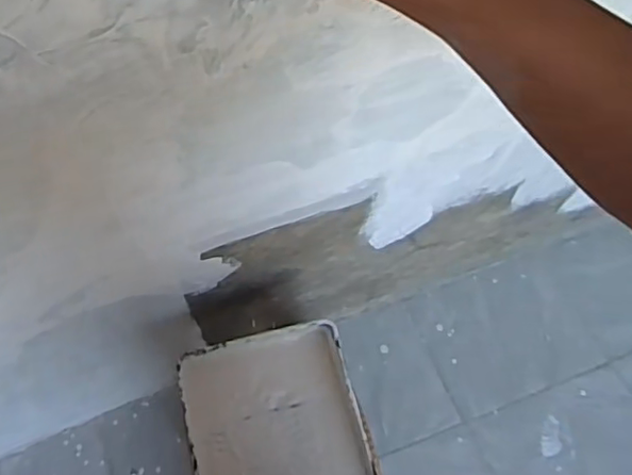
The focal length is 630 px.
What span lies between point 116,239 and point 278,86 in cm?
32.0

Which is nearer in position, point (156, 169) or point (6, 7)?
point (6, 7)

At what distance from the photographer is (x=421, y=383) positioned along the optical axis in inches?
61.74

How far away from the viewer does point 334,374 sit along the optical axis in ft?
3.635

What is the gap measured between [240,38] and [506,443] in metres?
1.257

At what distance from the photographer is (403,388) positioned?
1.556m

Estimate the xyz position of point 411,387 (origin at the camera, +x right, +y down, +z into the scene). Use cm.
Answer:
(20.9, 33.3, 156.2)

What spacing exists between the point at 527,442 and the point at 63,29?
1.393 m

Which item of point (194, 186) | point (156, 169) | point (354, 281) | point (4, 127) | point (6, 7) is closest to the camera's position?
point (6, 7)

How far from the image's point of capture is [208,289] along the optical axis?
1.064 meters

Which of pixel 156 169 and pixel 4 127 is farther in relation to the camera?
pixel 156 169

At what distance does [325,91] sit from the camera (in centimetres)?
66.9

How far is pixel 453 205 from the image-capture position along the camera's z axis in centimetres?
116.4

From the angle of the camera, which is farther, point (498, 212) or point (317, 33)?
point (498, 212)

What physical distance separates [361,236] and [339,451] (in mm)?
345

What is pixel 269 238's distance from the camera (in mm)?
976

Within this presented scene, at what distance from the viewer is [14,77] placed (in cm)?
46.8

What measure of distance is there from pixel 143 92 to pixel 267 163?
0.247m

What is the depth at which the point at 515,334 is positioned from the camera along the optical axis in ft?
5.296

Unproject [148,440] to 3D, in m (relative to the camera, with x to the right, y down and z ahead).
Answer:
(-0.386, 0.447, 1.461)

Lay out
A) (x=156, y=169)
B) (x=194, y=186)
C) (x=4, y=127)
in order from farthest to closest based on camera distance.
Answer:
(x=194, y=186) → (x=156, y=169) → (x=4, y=127)

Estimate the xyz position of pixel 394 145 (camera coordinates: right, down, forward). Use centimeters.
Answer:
(10.4, -13.1, 87.3)

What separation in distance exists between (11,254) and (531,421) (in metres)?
1.228
